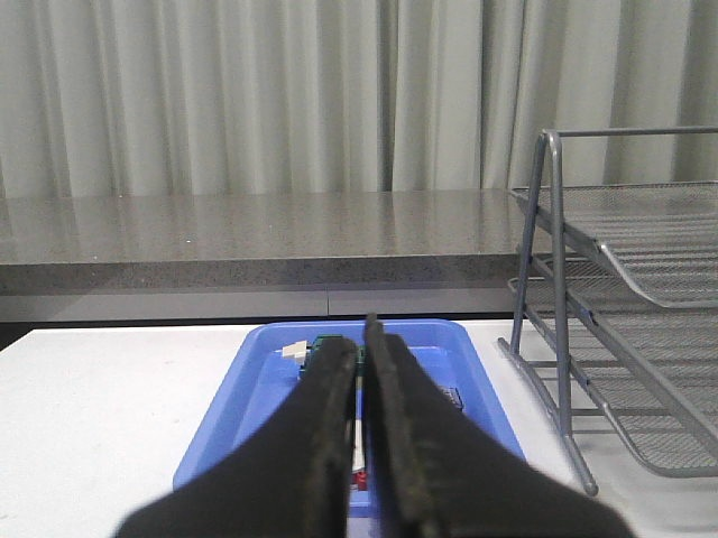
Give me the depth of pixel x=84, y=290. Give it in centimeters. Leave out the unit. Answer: 75
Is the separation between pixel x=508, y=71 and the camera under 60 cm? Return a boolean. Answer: False
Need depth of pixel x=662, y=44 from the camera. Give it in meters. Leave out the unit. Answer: 1.21
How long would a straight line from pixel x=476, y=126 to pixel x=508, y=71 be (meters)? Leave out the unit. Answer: 0.13
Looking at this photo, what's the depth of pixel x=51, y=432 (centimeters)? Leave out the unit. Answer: 52
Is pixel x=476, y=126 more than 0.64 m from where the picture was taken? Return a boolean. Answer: True
